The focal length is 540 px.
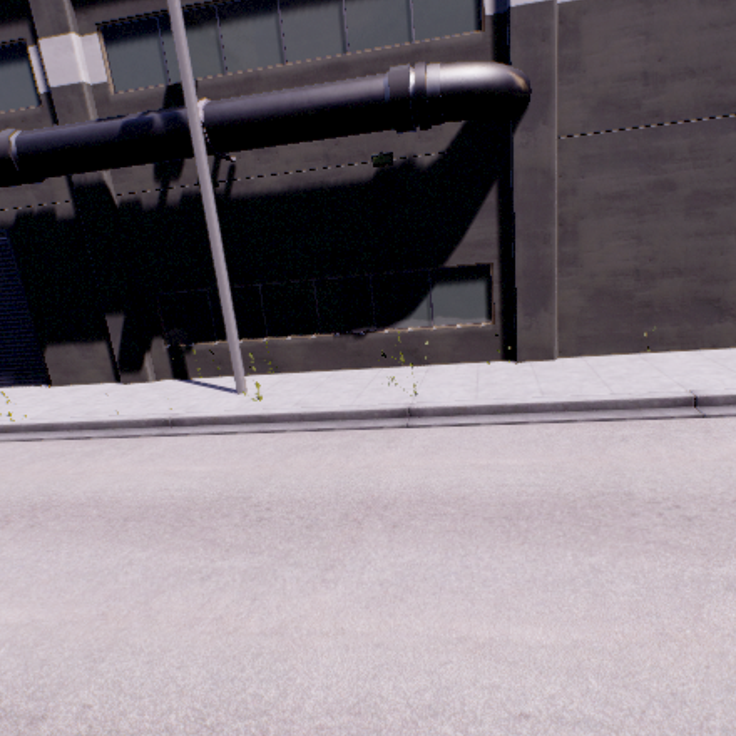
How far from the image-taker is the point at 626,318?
1266cm

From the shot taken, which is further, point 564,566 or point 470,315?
point 470,315

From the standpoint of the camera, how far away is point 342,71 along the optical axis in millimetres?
12940

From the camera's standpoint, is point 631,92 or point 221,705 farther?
point 631,92

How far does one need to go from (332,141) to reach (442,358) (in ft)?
19.1

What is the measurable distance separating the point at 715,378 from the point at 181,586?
987cm

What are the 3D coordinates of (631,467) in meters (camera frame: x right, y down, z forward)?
(3.60, 1.38, 7.05)

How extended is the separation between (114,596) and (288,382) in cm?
850

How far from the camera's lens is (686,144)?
11.7m

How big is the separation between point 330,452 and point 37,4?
43.2ft

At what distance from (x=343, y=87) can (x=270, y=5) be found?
3.31 m

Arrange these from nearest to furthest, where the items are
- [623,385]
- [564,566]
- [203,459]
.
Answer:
[564,566]
[203,459]
[623,385]

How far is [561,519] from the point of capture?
5.87 metres

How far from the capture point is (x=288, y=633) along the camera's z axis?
4.47m

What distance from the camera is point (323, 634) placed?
14.4 ft

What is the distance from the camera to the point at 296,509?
689cm

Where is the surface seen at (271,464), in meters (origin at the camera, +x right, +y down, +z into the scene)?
(-1.55, 1.60, 8.65)

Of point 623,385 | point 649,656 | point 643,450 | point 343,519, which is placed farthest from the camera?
point 623,385

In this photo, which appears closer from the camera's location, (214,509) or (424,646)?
(424,646)

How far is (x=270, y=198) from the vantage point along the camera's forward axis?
45.5 ft

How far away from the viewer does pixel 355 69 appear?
12.9 meters

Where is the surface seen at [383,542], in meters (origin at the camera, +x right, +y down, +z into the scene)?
(0.18, 1.97, 5.80)

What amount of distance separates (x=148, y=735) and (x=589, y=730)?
118 inches
